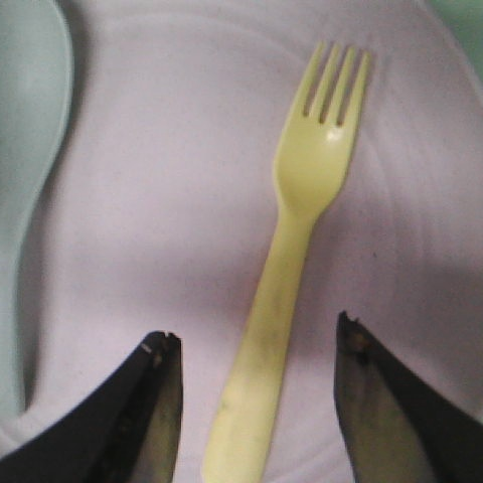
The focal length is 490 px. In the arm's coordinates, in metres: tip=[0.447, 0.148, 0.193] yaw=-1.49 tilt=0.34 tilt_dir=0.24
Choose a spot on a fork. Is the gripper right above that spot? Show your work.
Fork: at (287, 263)
Spot straight below the gripper: (266, 316)
Offset right in the image ≈ 0.008 m
Offset up in the image ≈ 0.018 m
Image right, in the arm's axes = (cos(yaw), sin(yaw)) = (cos(-1.49), sin(-1.49)) = (0.081, -0.997)
Image up, in the arm's axes = (-sin(yaw), cos(yaw)) = (0.997, 0.081)
Move = offset right × image right + offset up × image up = 0.008 × (0.081, -0.997) + 0.018 × (0.997, 0.081) = (0.019, -0.007) m
New position = tip + move = (0.447, 0.148) + (0.019, -0.007) = (0.466, 0.141) m
Distance to move = √(0.019² + (-0.007)²) = 0.02025 m
Lined up (within 0.02 m)? 0.02025 ≥ 0.02, so no
